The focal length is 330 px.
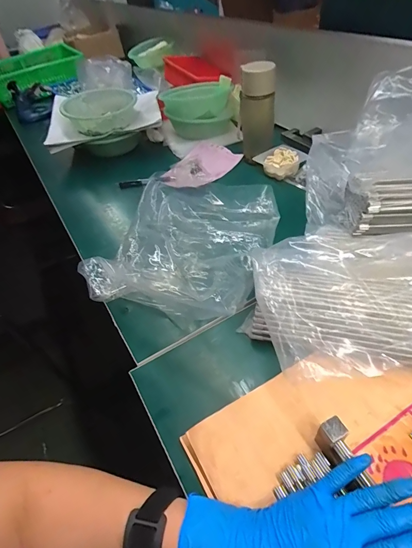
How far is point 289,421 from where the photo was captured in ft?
1.18

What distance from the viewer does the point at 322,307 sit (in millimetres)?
389

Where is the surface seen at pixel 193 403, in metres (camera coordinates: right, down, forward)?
(-0.015, 0.157, 0.393)

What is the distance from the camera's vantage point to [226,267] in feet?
1.73

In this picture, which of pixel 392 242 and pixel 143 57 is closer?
pixel 392 242

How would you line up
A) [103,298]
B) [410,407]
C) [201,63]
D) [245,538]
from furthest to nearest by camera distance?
[201,63] → [103,298] → [410,407] → [245,538]

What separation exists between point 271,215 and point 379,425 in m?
0.38

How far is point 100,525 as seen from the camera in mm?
304

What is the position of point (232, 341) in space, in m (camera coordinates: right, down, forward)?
(0.037, 0.094, 0.449)

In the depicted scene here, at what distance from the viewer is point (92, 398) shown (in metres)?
1.23

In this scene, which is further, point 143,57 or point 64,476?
point 143,57

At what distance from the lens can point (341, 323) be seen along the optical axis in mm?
389

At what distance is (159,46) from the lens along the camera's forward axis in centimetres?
109.2

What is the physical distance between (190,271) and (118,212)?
0.24 metres

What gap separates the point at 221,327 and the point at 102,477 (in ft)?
0.74

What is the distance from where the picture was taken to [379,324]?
377mm

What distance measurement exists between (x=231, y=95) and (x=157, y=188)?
0.38 metres

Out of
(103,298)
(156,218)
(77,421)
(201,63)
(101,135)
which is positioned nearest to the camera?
(103,298)

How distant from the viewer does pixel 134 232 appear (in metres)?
0.59

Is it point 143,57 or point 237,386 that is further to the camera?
point 143,57

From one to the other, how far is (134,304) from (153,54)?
994 mm

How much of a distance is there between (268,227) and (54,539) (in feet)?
1.67

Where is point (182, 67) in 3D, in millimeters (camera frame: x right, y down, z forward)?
(-75, -647, 1015)
